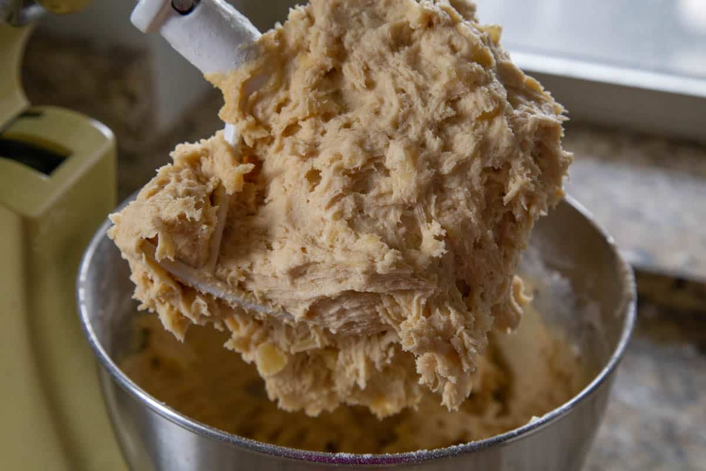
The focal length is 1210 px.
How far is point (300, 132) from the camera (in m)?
0.480
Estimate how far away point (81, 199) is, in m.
0.590
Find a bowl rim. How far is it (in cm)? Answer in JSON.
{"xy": [364, 458], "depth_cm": 46.0}
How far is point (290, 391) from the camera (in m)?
0.533
